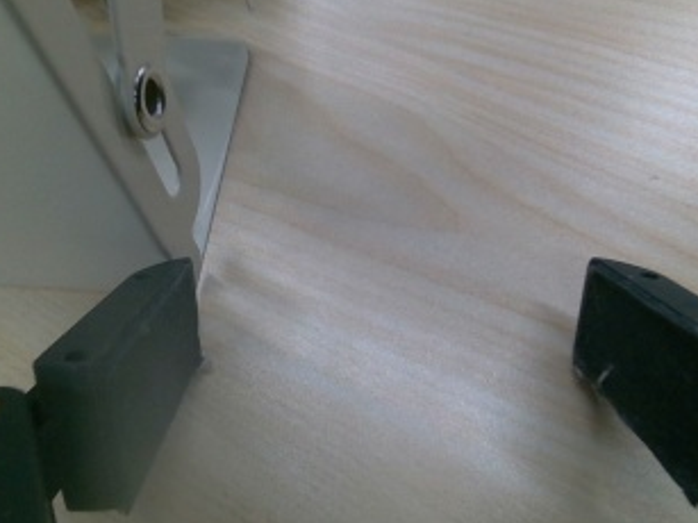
1. Measure the straight-line distance from the spot at (296, 189) to the spot at (503, 67). Use cm.
7.3cm
2. Need the farther of the spot at (296, 189) and the spot at (192, 455) from the camera.
the spot at (296, 189)
3. Estimate how far from the lens the spot at (514, 446) is. Use cm.
9.5cm
4. Which object has the greater depth, the spot at (658, 480) or the spot at (503, 67)?
the spot at (503, 67)
